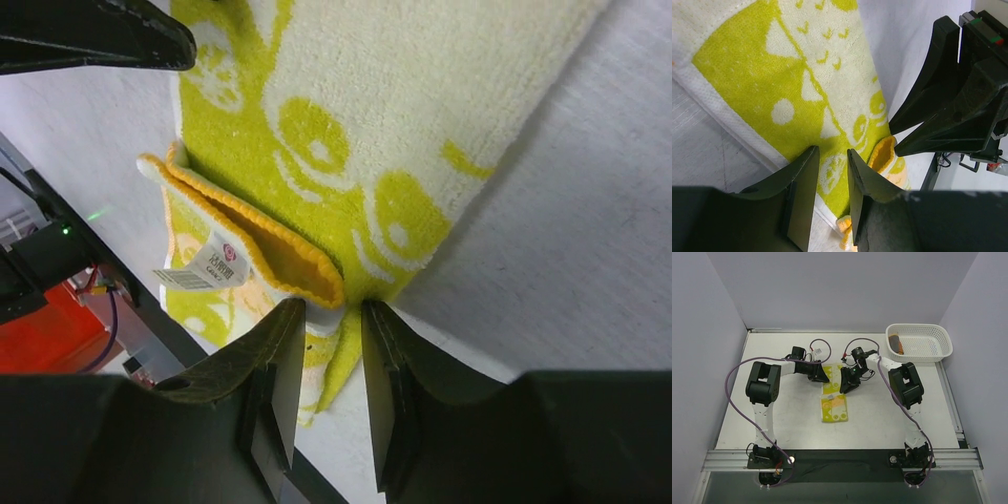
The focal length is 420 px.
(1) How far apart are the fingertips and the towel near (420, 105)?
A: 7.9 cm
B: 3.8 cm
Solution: A
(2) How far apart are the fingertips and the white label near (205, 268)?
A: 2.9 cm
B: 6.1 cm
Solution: B
